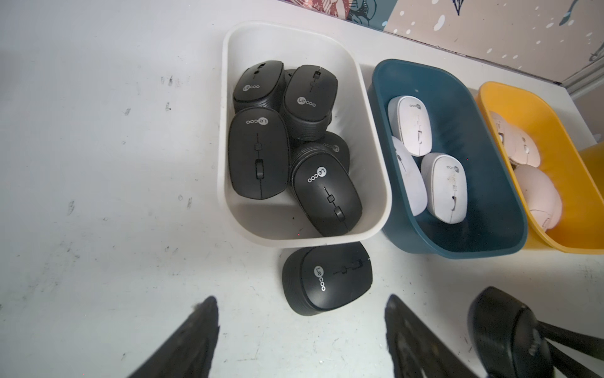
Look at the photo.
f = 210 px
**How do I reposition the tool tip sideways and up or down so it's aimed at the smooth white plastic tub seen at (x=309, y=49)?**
Right: 1.2 centimeters, then up: 11.1 centimeters

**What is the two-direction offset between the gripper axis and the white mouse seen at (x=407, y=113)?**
Right: 15.7 centimeters, then up: 3.5 centimeters

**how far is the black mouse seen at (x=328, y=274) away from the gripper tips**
~11.2 centimeters

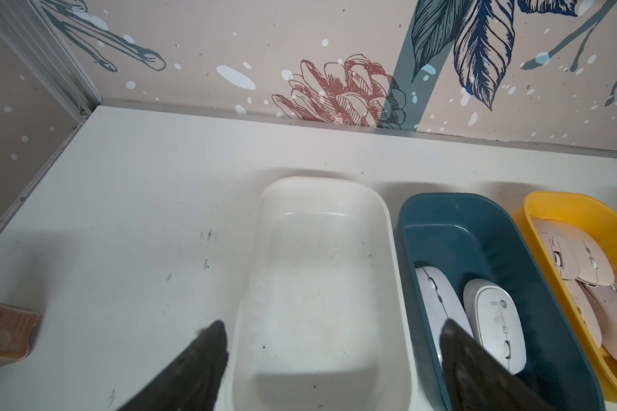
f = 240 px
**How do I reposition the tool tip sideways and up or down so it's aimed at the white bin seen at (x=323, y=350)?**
Left: 1.0 centimeters, then down: 17.3 centimeters

